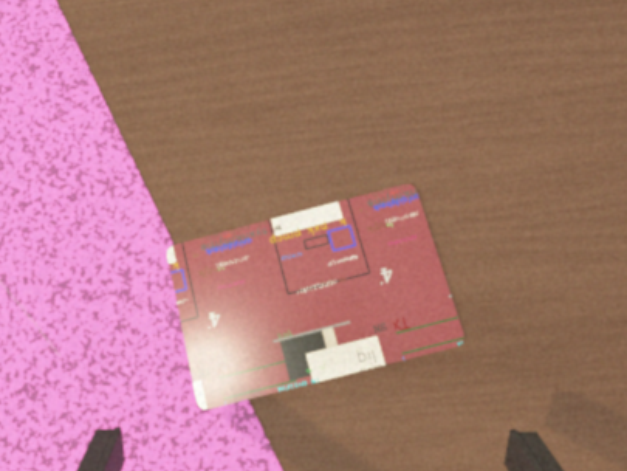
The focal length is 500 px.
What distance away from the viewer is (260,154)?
0.571 ft

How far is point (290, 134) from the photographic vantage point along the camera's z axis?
175 millimetres

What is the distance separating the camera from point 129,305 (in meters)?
0.16

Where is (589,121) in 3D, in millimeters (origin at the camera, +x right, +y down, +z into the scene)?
(91, -38, 177)

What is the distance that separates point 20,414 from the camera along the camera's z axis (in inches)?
6.18

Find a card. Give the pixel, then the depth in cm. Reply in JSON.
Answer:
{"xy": [311, 296], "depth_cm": 16.4}

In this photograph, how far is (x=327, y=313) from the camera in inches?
6.42

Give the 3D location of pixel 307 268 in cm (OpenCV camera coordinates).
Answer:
(-0.2, 1.1, 16.5)

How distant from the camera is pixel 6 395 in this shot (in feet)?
0.52

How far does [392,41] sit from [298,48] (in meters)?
0.03

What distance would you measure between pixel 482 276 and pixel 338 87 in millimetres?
80

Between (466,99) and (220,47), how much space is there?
0.293 ft

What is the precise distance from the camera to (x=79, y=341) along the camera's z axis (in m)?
0.16

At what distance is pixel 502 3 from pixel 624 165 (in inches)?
2.73

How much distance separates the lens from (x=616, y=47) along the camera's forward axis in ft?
0.60
